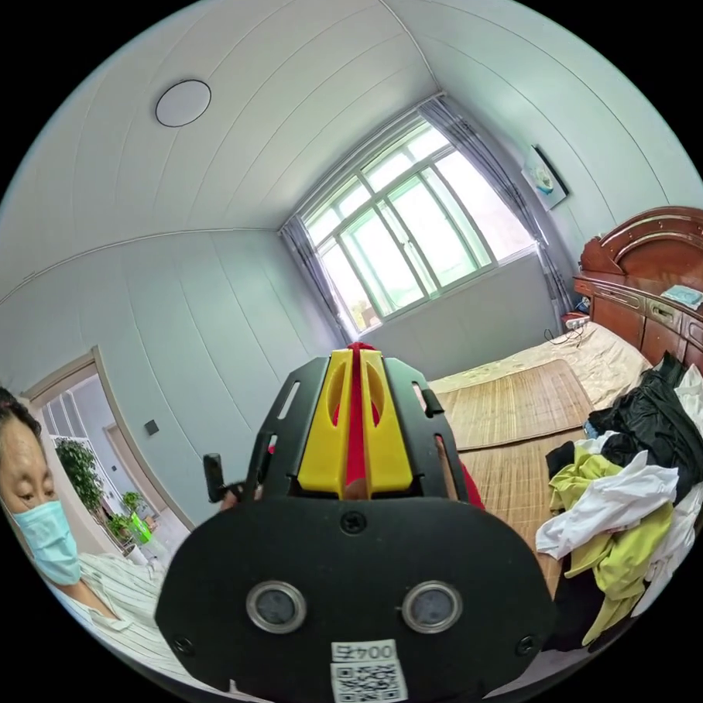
**Judging from the image, how far is the surface at [290, 314] from the surface at [423, 341]? Measure in m. Just the number.**
1.74

**What's the camera's distance to the surface at [423, 341]? Measure in m. Just the number.**
2.54

**Please determine how far apart the surface at [459, 351] and the surface at [423, 222] are. Measure in m. Just the number.**
1.54

**The surface at [290, 314] — depth? Measure in m. Just the number.**
2.81

**If you measured from the camera, how much farther would the surface at [423, 222] be than the surface at [198, 509]? Measure in m. Just the number.**
0.88

**Where along the depth axis is the surface at [459, 351], counting from the camera? Measure in m. Just the number.**
2.30

**Estimate the camera's range to the surface at [478, 426]. Measure in m. Just the number.**
0.98

